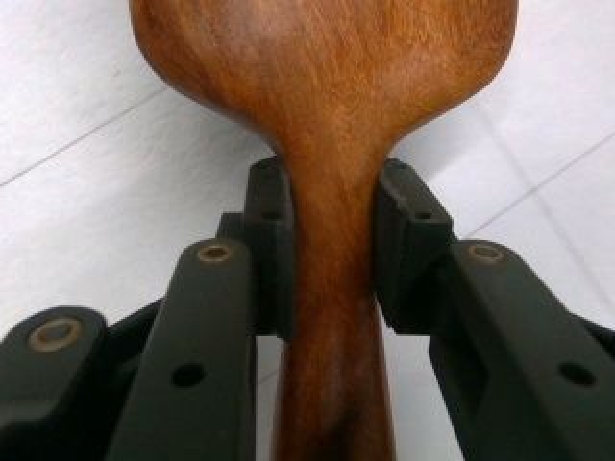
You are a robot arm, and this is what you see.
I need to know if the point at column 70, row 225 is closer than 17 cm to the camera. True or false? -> True
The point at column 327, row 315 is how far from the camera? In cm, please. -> 9.1 cm
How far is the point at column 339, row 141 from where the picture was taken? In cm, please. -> 8.9 cm
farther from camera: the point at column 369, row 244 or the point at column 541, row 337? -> The point at column 369, row 244
